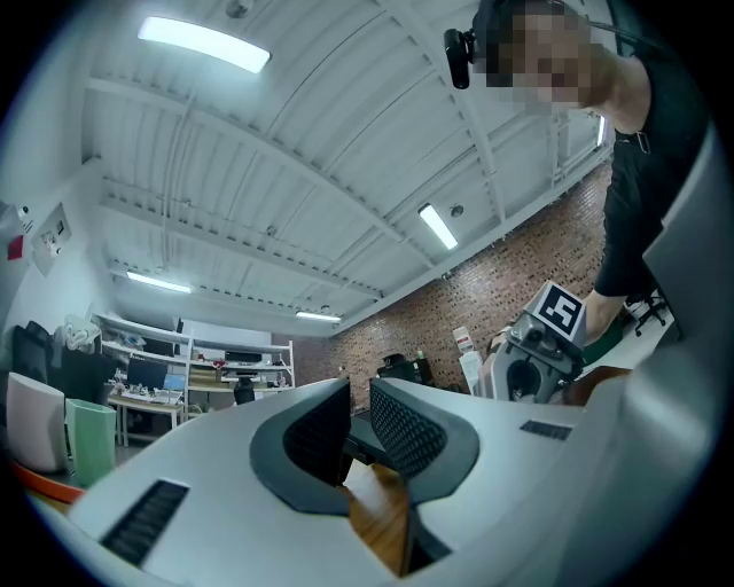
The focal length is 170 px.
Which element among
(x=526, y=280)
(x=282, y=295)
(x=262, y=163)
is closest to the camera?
(x=262, y=163)

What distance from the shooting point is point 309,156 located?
1572mm

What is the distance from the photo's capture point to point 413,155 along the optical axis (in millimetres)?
1735

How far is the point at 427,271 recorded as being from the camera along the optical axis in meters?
3.860

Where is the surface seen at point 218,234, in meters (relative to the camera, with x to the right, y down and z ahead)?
(-2.266, -0.897, 2.093)

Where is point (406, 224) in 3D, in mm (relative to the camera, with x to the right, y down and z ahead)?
(646, -1127, 2675)

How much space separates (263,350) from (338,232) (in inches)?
121.81

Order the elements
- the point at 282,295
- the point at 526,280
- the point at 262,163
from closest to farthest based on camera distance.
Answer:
the point at 262,163, the point at 526,280, the point at 282,295

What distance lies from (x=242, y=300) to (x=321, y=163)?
11.073 ft

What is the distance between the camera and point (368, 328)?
439.8 cm

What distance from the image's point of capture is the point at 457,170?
194.1 cm

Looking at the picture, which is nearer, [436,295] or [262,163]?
[262,163]

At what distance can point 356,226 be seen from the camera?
8.402ft

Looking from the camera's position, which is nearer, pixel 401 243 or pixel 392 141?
pixel 392 141

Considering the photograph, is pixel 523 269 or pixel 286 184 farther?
pixel 523 269

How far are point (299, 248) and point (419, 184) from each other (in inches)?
81.38

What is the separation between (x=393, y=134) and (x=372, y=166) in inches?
17.71

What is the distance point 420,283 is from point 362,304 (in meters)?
1.652

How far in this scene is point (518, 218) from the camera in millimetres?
2647

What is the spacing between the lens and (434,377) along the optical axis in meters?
3.107

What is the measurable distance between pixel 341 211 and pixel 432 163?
4.574 ft

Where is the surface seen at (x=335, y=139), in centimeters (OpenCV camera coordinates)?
(-33.5, -164.4, 147.2)

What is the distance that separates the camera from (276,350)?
3.575 metres
